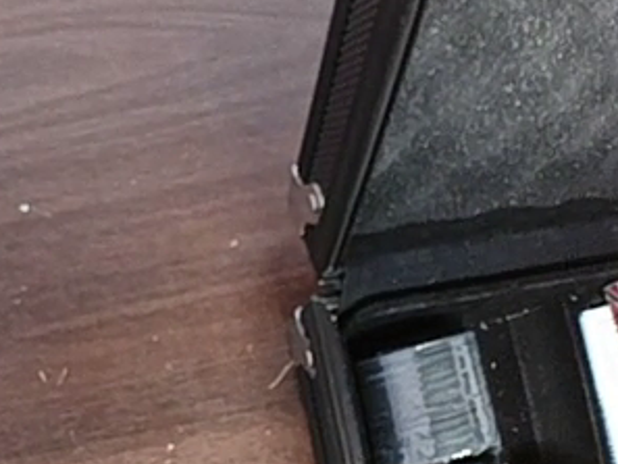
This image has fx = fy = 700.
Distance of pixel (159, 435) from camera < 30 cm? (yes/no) Yes
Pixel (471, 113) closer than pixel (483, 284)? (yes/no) Yes
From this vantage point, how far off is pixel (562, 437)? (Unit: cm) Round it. 23
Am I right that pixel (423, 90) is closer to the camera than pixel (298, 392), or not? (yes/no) Yes
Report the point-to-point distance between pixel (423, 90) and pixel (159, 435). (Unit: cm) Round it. 13
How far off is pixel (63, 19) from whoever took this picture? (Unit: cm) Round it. 24
